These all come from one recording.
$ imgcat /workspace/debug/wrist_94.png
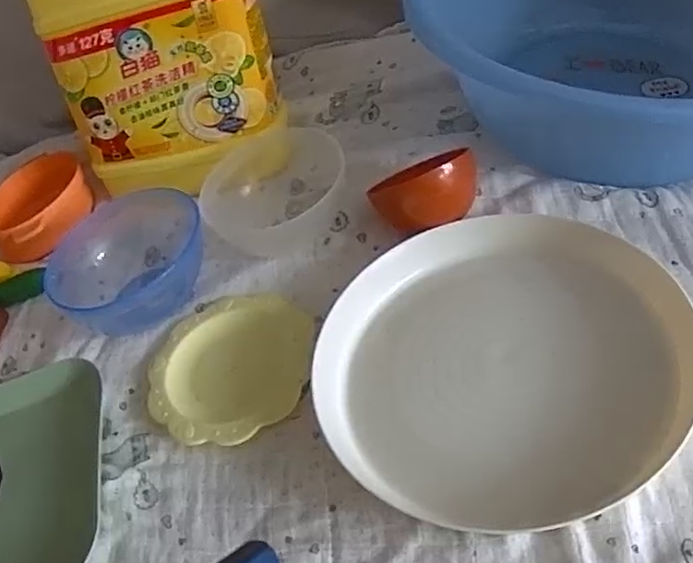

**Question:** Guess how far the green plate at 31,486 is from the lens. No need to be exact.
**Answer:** 13 in

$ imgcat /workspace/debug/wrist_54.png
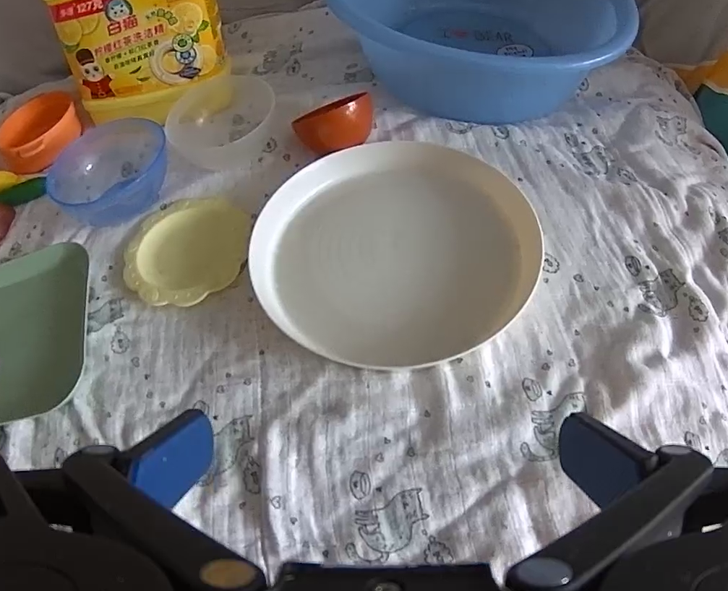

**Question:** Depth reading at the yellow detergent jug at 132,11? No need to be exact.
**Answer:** 14 in

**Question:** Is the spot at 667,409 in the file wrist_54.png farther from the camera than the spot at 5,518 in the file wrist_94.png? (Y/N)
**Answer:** N

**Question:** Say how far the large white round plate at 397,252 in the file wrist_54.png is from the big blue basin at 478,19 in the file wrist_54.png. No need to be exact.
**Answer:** 13 in

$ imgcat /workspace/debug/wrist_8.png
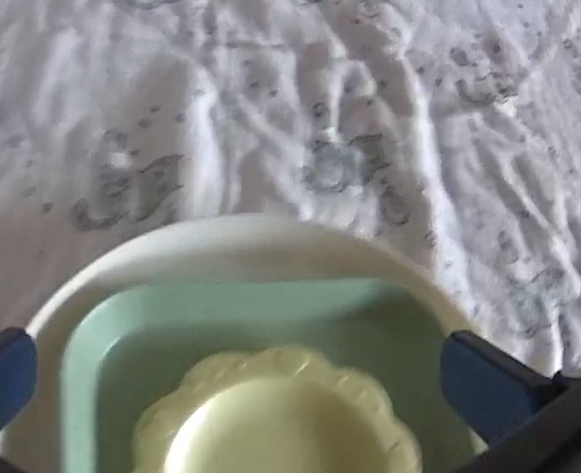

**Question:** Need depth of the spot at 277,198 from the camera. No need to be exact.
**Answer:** 11 in

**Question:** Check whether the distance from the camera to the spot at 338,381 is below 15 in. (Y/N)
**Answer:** Y

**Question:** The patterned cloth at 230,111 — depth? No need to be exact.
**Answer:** 11 in

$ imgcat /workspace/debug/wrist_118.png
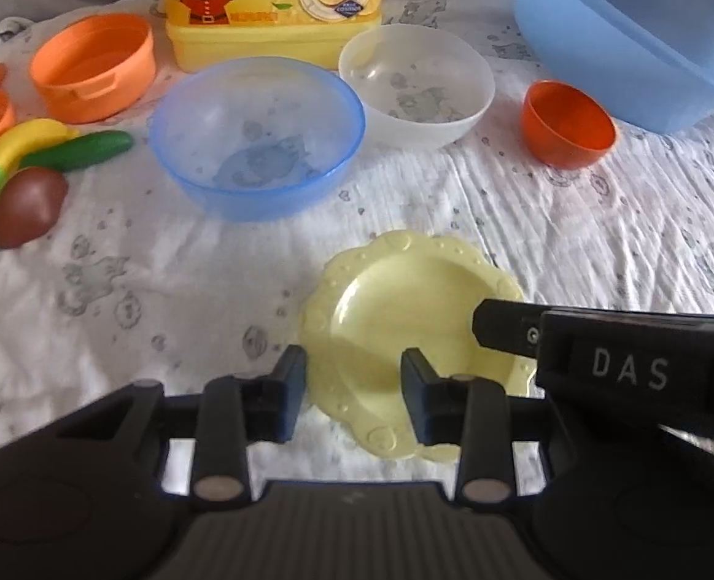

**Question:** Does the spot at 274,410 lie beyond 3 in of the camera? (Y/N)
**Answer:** Y

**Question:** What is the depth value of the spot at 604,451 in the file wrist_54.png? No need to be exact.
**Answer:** 4 in

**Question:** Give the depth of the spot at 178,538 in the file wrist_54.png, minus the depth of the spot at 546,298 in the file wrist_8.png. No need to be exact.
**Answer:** -9 in

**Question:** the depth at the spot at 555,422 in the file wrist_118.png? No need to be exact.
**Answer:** 3 in

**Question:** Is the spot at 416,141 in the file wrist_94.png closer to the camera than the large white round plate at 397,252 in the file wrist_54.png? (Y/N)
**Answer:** N

